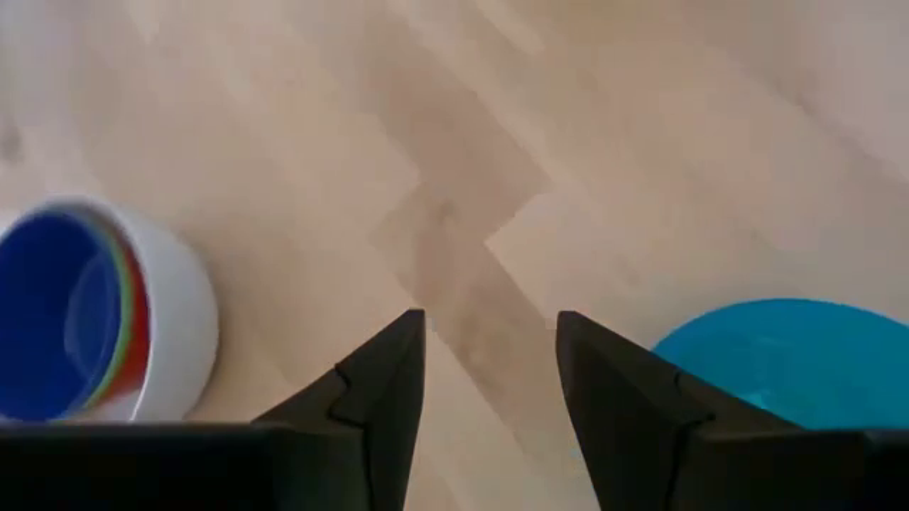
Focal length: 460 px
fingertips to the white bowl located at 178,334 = 19.4 cm
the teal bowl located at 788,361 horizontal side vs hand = right
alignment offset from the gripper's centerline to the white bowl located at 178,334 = left by 14.9 cm, then down by 6.4 cm
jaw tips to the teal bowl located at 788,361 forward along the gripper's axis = 5.1 cm
